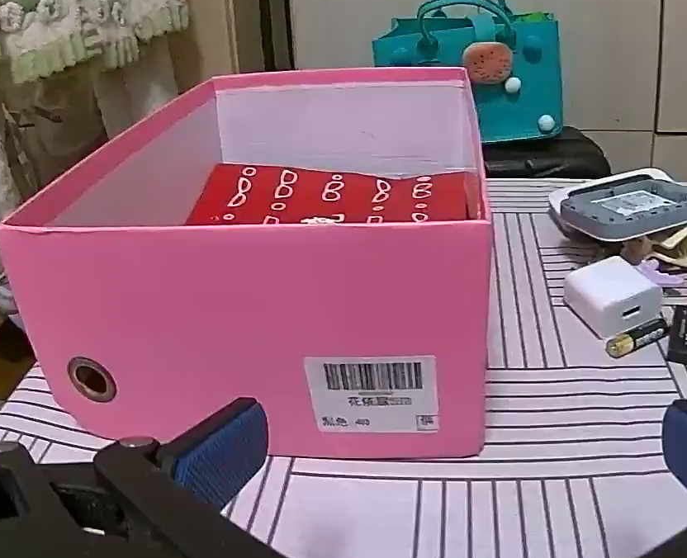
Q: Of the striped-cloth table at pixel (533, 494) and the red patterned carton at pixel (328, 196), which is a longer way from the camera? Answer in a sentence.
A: Between the red patterned carton at pixel (328, 196) and the striped-cloth table at pixel (533, 494), the one that lies farther from the camera is the red patterned carton.
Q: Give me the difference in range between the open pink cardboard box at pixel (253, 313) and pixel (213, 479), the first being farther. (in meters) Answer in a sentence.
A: How much farther the open pink cardboard box at pixel (253, 313) is than pixel (213, 479) from the camera: 0.112 metres.
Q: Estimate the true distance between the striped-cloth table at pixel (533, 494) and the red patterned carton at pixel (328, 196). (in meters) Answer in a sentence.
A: The estimated distance from the red patterned carton at pixel (328, 196) to the striped-cloth table at pixel (533, 494) is 0.284 metres.
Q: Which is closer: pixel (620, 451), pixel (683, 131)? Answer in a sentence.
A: Looking at pixel (620, 451) and pixel (683, 131), the camera sits closer to pixel (620, 451).
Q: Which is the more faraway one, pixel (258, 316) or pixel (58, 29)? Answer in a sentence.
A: Measured from the camera, the farther of pixel (258, 316) and pixel (58, 29) is pixel (58, 29).
